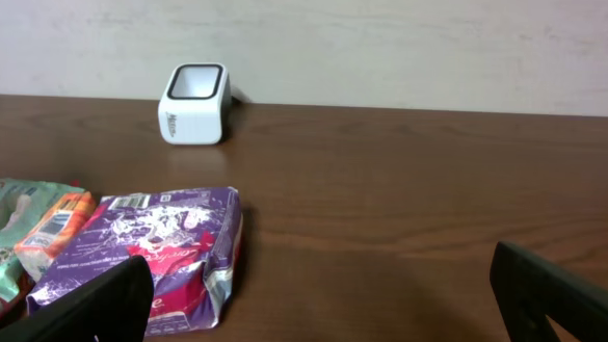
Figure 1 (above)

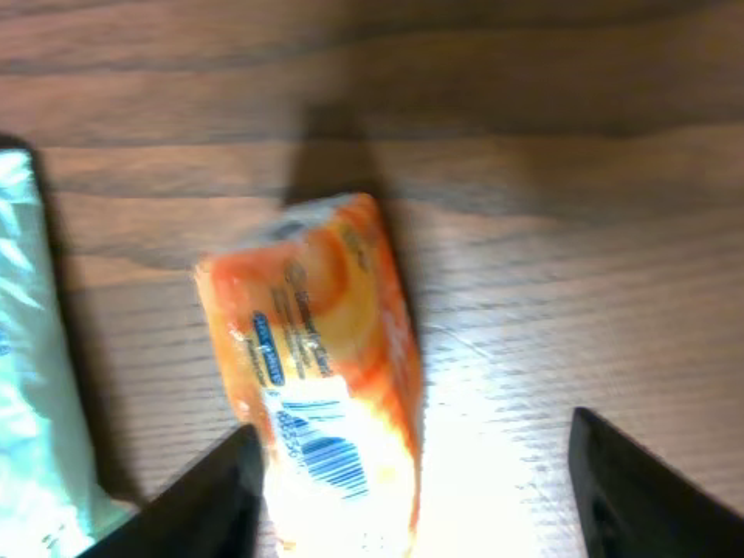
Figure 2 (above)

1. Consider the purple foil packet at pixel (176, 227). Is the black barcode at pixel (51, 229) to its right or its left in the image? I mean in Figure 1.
Left
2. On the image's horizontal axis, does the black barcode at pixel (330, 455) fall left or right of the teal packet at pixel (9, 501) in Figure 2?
Right
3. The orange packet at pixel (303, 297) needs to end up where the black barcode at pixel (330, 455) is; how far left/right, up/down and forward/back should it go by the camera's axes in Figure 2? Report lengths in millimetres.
4 mm right; 30 mm down; 7 mm forward
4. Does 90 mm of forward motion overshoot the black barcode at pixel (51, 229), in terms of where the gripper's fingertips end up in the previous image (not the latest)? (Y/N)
N
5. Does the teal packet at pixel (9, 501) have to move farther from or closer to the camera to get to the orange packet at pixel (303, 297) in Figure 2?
Closer
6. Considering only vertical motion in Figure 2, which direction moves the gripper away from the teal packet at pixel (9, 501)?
Up
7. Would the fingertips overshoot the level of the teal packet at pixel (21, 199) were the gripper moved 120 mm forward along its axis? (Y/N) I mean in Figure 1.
N
